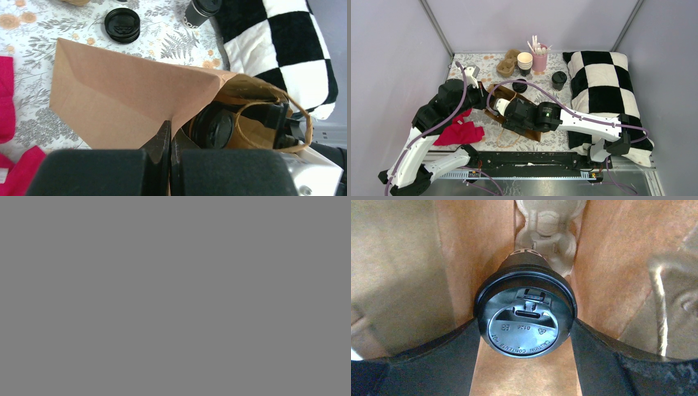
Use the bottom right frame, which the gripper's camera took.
For this image, is the camera closer to the takeout coffee near [525, 302] or not, when compared with the surface at [433, 373]?
[1] Yes
[2] No
Answer:
[2]
When you look at this picture and think about how far things are from the camera, which would you say is nearer, the surface at [412, 365] or the surface at [509, 275]?
[1] the surface at [509, 275]
[2] the surface at [412, 365]
Answer:
[2]
Estimate the distance from the camera to the surface at [492, 298].
[1] 0.131 m
[2] 0.389 m
[3] 0.669 m
[4] 0.226 m
Answer:
[1]
